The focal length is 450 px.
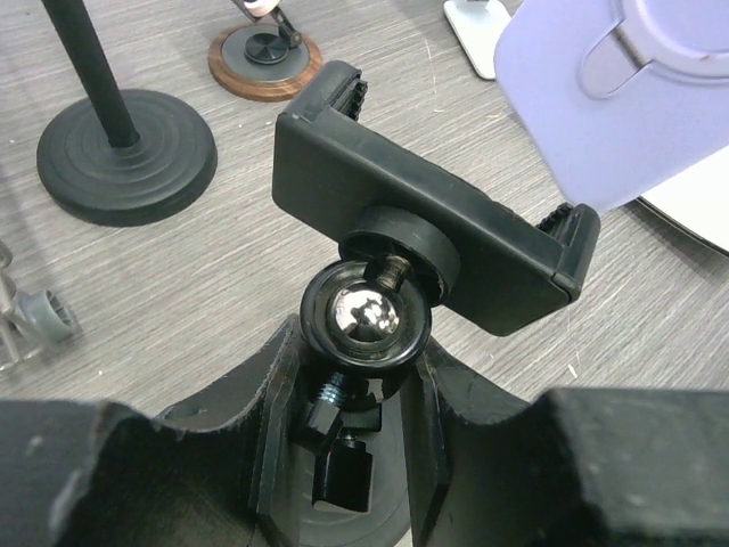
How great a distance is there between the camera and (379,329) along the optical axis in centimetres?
9.5

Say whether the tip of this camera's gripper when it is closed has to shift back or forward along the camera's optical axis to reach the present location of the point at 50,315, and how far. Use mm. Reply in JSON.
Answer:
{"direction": "forward", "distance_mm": 66}

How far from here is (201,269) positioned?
27.8cm

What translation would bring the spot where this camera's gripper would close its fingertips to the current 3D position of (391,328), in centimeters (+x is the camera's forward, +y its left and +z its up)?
(-5.4, -0.9, 0.7)

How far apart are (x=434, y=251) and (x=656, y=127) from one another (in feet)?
0.291

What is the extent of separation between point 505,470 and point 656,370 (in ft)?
0.996

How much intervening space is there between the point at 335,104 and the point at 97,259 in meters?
0.237

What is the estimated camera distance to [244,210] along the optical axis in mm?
303

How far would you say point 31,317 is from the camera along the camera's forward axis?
0.689 feet

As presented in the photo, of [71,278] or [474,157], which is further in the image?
[474,157]

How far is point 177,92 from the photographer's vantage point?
0.344 m

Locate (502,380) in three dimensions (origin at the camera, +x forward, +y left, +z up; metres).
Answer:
(0.273, -0.084, -0.064)

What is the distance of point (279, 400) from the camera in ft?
0.288

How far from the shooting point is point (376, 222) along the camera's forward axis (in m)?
0.097

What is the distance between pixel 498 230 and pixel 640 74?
80mm

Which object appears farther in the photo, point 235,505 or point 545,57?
point 545,57

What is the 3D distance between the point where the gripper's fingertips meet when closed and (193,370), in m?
0.141

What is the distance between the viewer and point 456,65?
408mm

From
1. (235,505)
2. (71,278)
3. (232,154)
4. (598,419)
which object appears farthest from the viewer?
(232,154)

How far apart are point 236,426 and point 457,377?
0.164ft

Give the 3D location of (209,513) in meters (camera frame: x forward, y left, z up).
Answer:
(0.057, 0.020, -0.031)

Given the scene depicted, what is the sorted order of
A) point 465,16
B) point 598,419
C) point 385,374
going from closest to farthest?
point 598,419 < point 385,374 < point 465,16

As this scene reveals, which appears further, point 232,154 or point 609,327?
point 232,154

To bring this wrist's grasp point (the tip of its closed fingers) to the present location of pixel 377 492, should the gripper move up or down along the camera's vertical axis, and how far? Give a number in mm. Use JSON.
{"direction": "down", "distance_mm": 94}

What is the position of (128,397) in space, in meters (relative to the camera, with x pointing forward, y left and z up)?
(0.238, 0.128, -0.065)

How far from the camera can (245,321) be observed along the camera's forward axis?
26.7cm

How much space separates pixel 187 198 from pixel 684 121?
0.269 m
